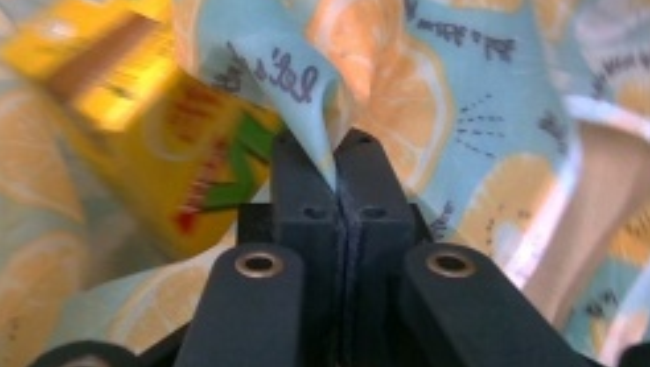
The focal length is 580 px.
Q1. Is the camera more than 0.03 m away from the surface at (495, 318)?
A1. Yes

Q2. What depth would a depth sensor at the camera report for the surface at (365, 299)?
A2. About 0.084 m

Q3. Which one is closer to the lens, the surface at (611, 215) or the surface at (286, 302), in this image?
A3. The surface at (286, 302)

Q4. Need depth of the surface at (315, 257) from the camera.
A4. About 0.081 m

Q5. The surface at (223, 310) — depth?
A5. About 0.064 m

Q6. The surface at (315, 257) is how far from the surface at (223, 310)?
A6. About 0.020 m

Q7. camera to the surface at (453, 304) distance pls
A7. About 0.067 m

